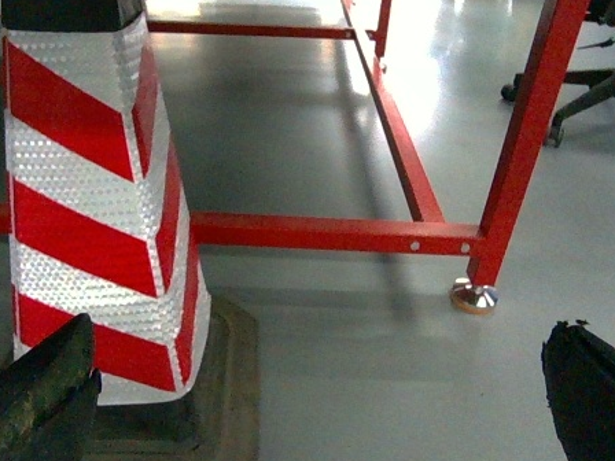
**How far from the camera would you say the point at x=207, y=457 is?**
~65.2 cm

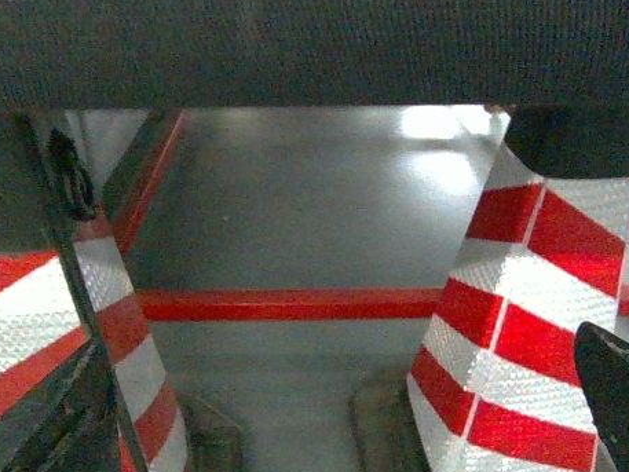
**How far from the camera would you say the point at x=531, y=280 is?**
~57.1 cm

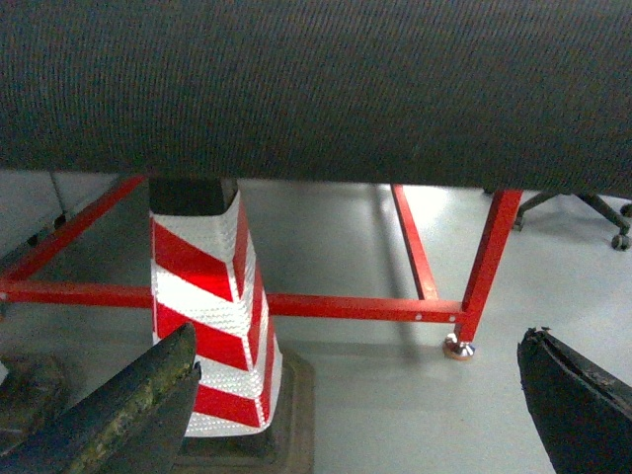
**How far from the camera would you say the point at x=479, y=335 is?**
~104.8 cm

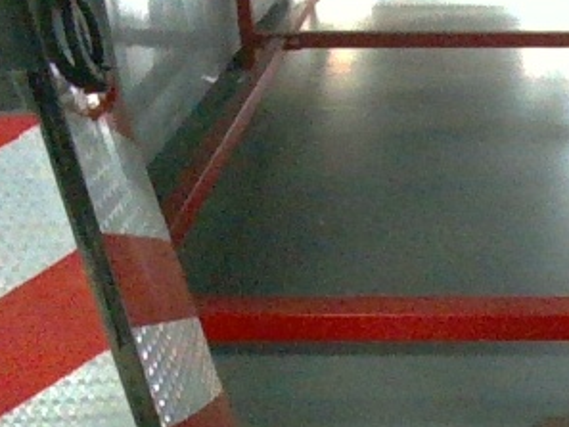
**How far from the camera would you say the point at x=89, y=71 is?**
~44.3 cm

